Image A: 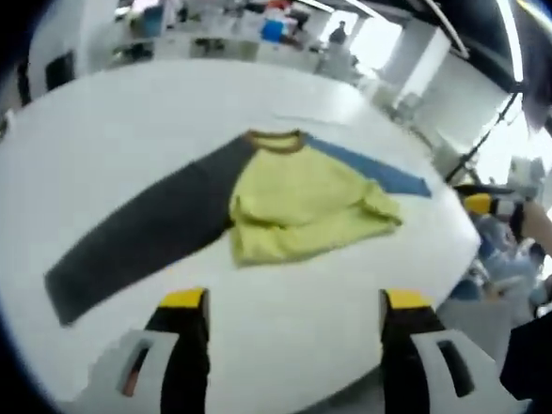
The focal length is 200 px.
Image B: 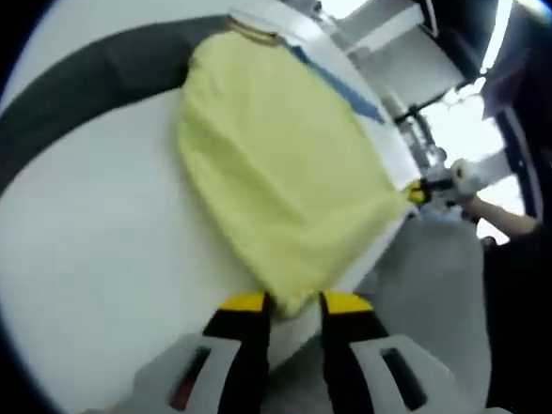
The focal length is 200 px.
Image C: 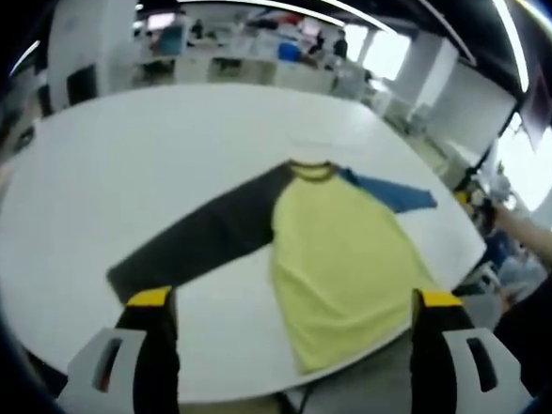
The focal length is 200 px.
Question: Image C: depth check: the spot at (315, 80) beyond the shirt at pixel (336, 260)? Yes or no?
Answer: Yes

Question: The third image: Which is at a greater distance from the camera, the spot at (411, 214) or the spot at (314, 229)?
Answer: That's the spot at (411, 214).

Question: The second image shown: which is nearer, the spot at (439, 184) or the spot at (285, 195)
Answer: The spot at (285, 195) is in front.

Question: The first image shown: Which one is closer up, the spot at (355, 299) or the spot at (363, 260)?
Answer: The spot at (355, 299) is closer to the camera.

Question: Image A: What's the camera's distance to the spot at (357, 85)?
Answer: About 82.7 inches.

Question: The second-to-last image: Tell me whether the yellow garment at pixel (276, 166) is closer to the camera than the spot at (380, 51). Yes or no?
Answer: Yes

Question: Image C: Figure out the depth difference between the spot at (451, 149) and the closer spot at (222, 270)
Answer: I'd say 52.9 inches.

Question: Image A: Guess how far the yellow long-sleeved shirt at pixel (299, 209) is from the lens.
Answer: It's 11.8 inches away.

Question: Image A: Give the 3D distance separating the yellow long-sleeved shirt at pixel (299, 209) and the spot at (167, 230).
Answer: Roughly 7.6 inches in a straight line.

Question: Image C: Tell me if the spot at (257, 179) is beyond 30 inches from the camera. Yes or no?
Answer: No

